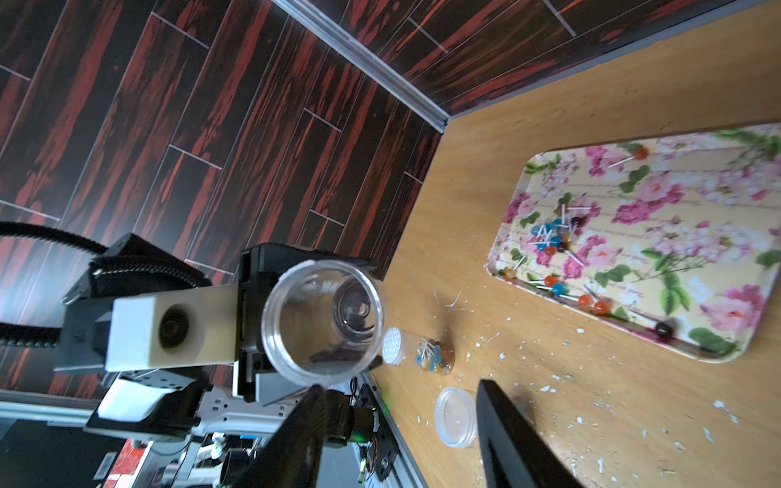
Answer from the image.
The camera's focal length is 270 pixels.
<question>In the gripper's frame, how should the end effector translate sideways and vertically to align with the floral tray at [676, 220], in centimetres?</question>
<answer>It's 29.7 centimetres right and 2.2 centimetres down in the gripper's frame.</answer>
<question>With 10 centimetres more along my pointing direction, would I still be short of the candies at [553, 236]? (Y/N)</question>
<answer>Y.</answer>
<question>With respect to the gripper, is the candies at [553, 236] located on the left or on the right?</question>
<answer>Pretty sure it's right.</answer>
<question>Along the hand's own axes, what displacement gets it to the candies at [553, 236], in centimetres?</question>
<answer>The TCP reaches the candies at [553, 236] after a tool-frame translation of 22.8 centimetres right, 8.4 centimetres down and 30.1 centimetres forward.</answer>
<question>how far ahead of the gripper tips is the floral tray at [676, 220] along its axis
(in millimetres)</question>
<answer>Looks like 209 millimetres.</answer>
